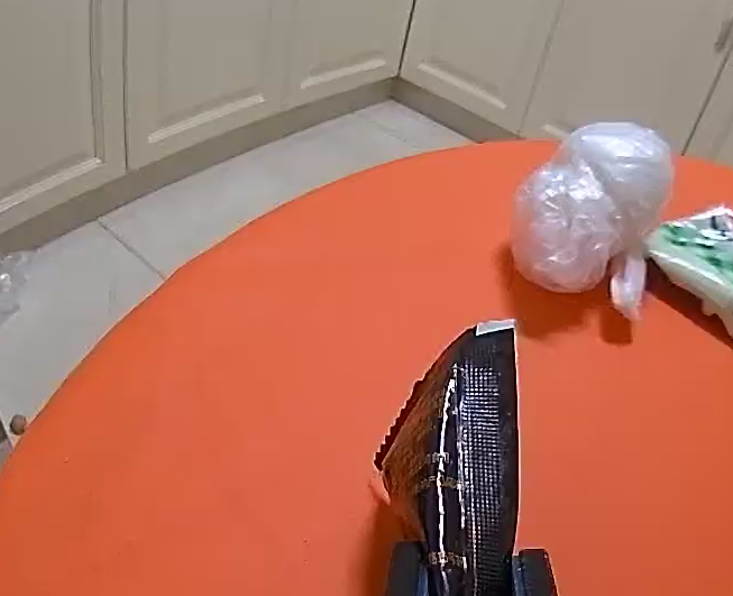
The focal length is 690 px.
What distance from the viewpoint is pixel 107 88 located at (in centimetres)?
127.7

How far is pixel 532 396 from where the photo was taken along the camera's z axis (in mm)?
248

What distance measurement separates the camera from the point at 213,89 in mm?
1509

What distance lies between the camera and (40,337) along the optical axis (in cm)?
122.0

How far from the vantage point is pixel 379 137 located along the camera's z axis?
1882 mm

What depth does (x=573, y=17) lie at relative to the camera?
1615mm

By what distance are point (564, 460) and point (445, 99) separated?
1.84 m

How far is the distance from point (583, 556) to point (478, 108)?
1.82 meters

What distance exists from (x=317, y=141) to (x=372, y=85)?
27.1cm

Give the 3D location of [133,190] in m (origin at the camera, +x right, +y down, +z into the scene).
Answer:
(-0.496, -0.234, 1.475)

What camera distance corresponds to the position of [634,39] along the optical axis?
1.54 m

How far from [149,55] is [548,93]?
3.203ft

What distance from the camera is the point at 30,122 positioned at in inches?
46.08

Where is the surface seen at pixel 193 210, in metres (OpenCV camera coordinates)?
(-0.369, -0.189, 1.511)

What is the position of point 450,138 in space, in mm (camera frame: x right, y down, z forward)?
(219, -435, 1940)

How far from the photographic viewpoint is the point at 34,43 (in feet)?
3.58
